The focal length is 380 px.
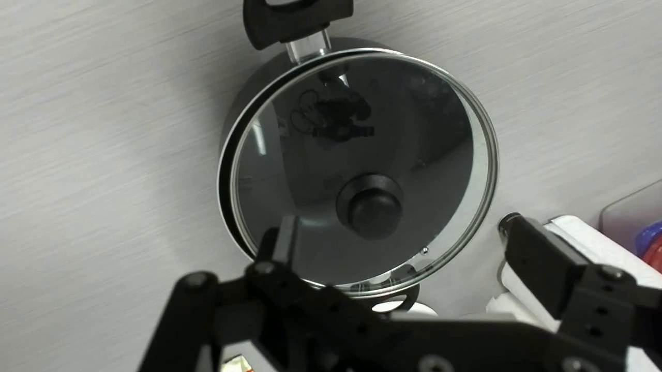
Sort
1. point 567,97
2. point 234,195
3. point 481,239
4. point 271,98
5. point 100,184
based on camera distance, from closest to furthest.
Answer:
point 271,98 → point 234,195 → point 100,184 → point 567,97 → point 481,239

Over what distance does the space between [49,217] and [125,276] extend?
0.11 metres

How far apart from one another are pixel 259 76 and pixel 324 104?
0.278 feet

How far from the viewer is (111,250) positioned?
1.497ft

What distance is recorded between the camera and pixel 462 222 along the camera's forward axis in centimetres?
39.2

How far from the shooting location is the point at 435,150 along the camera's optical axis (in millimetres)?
343

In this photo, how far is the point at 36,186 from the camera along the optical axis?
1.312 ft

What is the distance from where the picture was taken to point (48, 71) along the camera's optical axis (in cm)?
35.0

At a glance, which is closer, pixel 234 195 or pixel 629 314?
pixel 629 314

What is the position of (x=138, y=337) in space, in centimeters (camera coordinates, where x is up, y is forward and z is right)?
(-21.1, 53.1, -26.9)

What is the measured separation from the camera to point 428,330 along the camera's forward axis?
0.09m

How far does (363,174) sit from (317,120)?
0.06 meters

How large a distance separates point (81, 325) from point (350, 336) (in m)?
0.56

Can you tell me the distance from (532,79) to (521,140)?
80mm

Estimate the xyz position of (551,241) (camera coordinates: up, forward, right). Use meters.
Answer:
(-0.019, 0.135, 0.078)

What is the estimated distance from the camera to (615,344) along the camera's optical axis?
3.17 inches

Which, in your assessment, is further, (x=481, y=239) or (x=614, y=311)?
(x=481, y=239)

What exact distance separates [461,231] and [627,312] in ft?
1.03

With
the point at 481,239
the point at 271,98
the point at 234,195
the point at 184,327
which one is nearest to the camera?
the point at 184,327

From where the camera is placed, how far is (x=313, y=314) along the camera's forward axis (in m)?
0.09

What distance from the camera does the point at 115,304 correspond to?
49.6 cm

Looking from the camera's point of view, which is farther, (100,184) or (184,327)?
(100,184)

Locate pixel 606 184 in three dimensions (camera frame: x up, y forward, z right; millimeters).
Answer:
(5, 576, 417)
